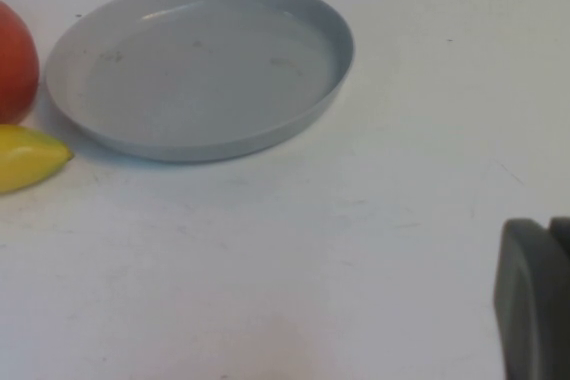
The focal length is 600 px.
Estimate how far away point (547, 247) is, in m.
0.10
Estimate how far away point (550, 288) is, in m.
0.09
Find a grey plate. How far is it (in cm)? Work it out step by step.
Pixel: (199, 69)
Opposite edges: (47, 88), (353, 54)
Span in pixels = √((353 − 47)² + (88 − 54)²) = 308 px
Actual span ≈ 18.1 cm
Distance from the camera = focal length × actual span / span in pixels = 600 × 18.1 / 308 = 35.3 cm
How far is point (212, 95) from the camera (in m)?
0.36
